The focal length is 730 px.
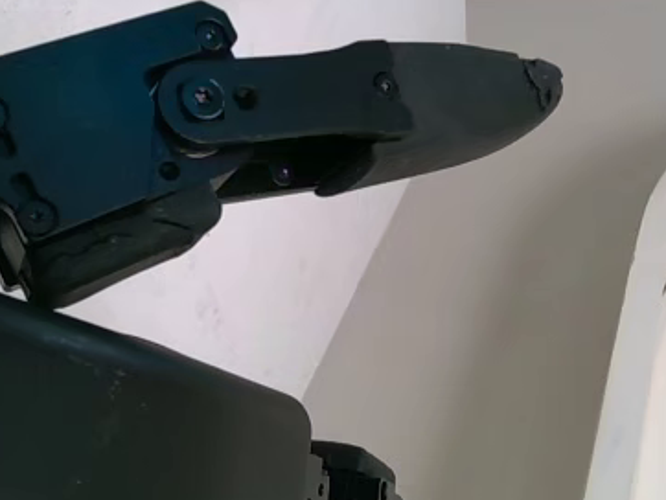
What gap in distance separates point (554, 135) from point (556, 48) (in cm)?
32.7

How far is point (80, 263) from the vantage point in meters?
0.081

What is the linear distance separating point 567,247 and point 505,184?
0.184 meters

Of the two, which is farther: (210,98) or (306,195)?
(306,195)

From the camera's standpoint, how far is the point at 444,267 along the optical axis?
47.16 inches

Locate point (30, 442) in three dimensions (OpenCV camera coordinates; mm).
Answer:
(-27, 17, 62)

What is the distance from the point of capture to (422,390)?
40.51 inches

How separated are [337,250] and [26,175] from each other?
0.652 metres

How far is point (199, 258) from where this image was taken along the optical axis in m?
0.479

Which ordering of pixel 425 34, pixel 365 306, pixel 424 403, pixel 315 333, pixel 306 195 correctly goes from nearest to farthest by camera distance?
pixel 306 195 → pixel 315 333 → pixel 425 34 → pixel 424 403 → pixel 365 306

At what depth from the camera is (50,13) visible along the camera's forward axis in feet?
1.025

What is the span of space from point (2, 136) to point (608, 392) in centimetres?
75.2

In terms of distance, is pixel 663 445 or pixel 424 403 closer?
pixel 663 445

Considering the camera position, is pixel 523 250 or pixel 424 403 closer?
pixel 424 403

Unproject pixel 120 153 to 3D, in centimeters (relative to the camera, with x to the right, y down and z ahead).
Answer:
(-2.5, -1.1, 8.3)

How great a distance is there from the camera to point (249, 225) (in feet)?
1.758

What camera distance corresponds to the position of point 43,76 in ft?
0.260

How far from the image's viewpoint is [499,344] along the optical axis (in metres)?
1.076

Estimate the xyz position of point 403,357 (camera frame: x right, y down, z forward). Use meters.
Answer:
(0.100, 0.156, 1.076)

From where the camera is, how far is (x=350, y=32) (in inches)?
25.47

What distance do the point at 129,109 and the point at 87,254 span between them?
18mm

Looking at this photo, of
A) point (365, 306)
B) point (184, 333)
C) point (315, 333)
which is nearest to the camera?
point (184, 333)

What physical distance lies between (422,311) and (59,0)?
884mm
